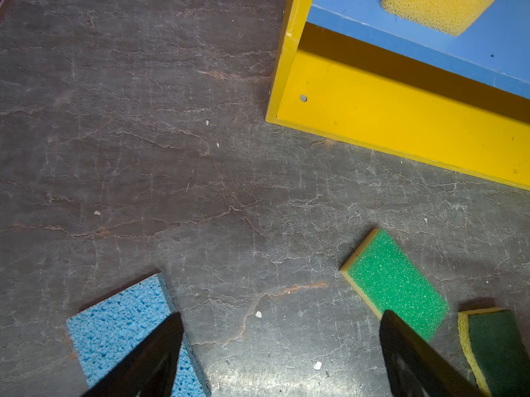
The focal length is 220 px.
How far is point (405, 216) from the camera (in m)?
0.295
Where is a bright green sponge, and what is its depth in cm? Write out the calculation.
Position in the image: (379, 272)
Edges: (372, 309), (418, 270)
Size in the image = √((418 − 372)² + (309 − 270)²) = 60 px
True size ≈ 7.1 cm
Distance from the camera = focal length × true size ÷ size in the image = 220 × 7.1 ÷ 60 = 26.0 cm
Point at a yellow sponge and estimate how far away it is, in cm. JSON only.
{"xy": [446, 15], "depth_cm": 15.8}
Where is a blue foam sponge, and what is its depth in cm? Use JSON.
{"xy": [110, 328], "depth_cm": 19.4}
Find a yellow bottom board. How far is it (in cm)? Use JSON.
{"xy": [381, 101], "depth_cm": 31.2}
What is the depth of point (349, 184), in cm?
28.8
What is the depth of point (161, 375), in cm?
8.1
